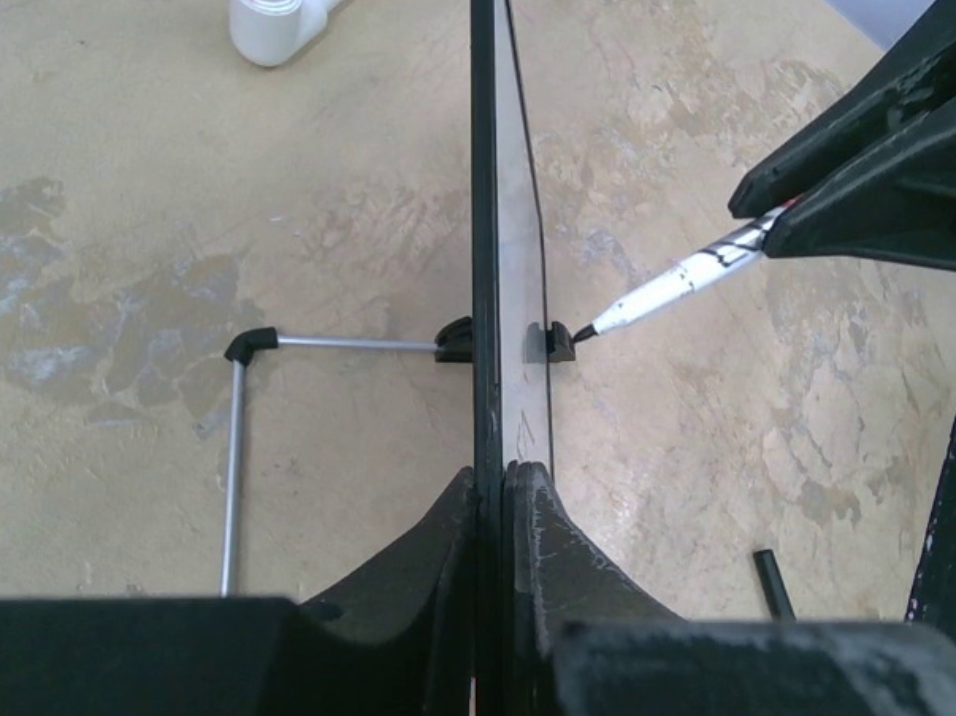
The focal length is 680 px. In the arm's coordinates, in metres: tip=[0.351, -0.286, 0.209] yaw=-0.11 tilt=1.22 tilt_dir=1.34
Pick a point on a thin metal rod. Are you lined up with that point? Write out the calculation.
Thin metal rod: at (238, 369)
Where the gripper would land if lowered vertically: (394, 552)
Offset right in the image ~ -0.078 m
Offset up in the image ~ 0.080 m
Image right, in the arm's axes = (cos(yaw), sin(yaw)) = (cos(-0.11), sin(-0.11)) = (0.994, -0.110)
Image up, in the arm's axes = (-sin(yaw), cos(yaw)) = (0.110, 0.994)
Move = offset right * image right + offset up * image up = -0.078 * (0.994, -0.110) + 0.080 * (0.110, 0.994) = (-0.069, 0.088) m
Target = tip + move = (0.351, -0.286) + (-0.069, 0.088) = (0.282, -0.198) m
Length of the move = sqrt((-0.069)**2 + 0.088**2) = 0.112 m
Lined up (within 0.02 m)? 0.112 >= 0.02, so no
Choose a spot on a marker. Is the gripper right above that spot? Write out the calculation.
Marker: at (734, 251)
Where the gripper would land if lowered vertically: (394, 552)
Offset right in the image ~ 0.059 m
Offset up in the image ~ 0.062 m
Image right, in the arm's axes = (cos(yaw), sin(yaw)) = (cos(-0.11), sin(-0.11)) = (0.994, -0.110)
Image up, in the arm's axes = (-sin(yaw), cos(yaw)) = (0.110, 0.994)
Move = offset right * image right + offset up * image up = 0.059 * (0.994, -0.110) + 0.062 * (0.110, 0.994) = (0.065, 0.055) m
Target = tip + move = (0.351, -0.286) + (0.065, 0.055) = (0.416, -0.231) m
Length of the move = sqrt(0.065**2 + 0.055**2) = 0.085 m
Lined up (within 0.02 m)? 0.085 >= 0.02, so no
